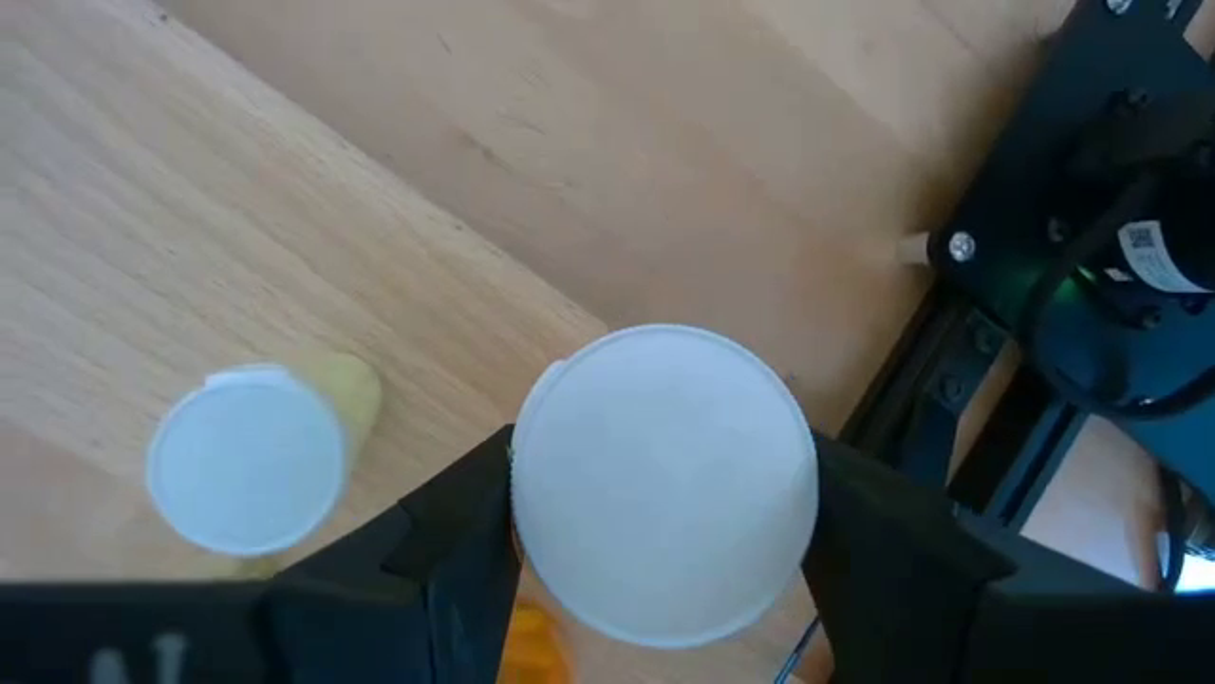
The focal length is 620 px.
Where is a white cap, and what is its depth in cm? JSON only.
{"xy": [665, 477], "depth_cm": 8.7}
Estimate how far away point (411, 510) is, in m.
0.071
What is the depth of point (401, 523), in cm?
6.8
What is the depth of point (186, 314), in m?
0.143
